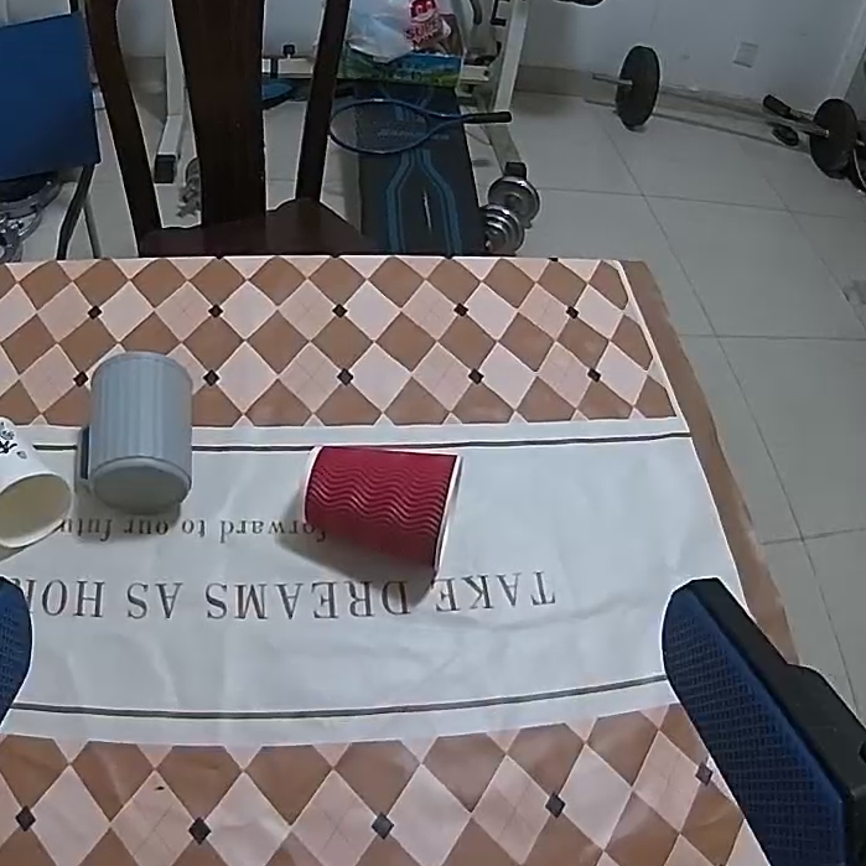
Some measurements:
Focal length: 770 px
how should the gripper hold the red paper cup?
gently, so it doesn't crush
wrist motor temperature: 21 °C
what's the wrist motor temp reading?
The wrist motor is at 21 °C.
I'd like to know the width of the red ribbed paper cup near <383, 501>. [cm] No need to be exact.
9 centimeters
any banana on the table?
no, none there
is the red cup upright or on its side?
on its side
